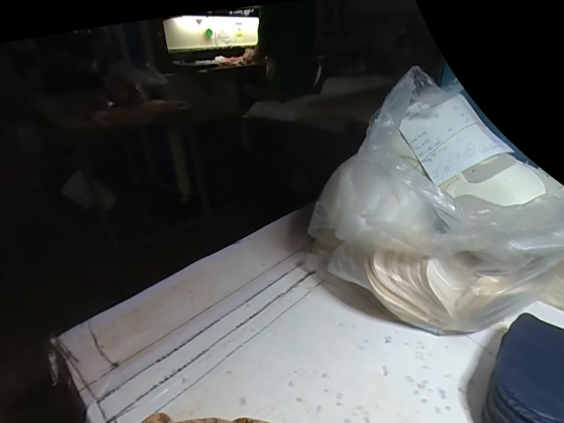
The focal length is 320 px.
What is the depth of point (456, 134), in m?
0.415
